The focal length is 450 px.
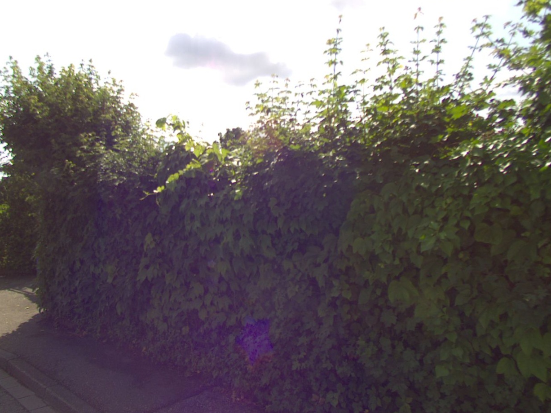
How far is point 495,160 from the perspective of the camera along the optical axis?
220cm

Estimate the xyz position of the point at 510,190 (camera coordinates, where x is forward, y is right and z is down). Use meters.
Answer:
(2.13, 1.00, -0.06)

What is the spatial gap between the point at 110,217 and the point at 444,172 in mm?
3518

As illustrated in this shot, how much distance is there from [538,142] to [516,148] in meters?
0.12

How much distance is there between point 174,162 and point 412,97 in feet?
6.83

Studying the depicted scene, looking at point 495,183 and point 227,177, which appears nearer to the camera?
point 495,183

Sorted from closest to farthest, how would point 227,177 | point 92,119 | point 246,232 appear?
point 246,232 < point 227,177 < point 92,119

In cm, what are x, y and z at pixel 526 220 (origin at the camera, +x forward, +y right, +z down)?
(221, 111, 6)

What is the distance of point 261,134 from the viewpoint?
3.61 m

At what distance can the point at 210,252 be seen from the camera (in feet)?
11.9

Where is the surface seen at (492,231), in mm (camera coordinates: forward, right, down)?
(2213, 970, 112)

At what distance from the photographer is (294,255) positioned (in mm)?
3178

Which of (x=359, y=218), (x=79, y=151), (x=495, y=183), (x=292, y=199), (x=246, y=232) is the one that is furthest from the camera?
(x=79, y=151)

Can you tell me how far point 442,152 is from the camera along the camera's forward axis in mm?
2749

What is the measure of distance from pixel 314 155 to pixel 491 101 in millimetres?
986

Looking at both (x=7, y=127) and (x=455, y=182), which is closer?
(x=455, y=182)

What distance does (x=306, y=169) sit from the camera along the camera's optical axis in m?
2.97

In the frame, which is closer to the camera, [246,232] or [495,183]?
[495,183]

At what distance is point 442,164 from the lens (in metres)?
2.57

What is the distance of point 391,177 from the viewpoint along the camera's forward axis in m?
2.62

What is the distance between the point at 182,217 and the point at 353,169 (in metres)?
1.81

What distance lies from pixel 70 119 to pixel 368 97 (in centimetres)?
392

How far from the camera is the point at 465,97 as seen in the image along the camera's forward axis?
2.69m
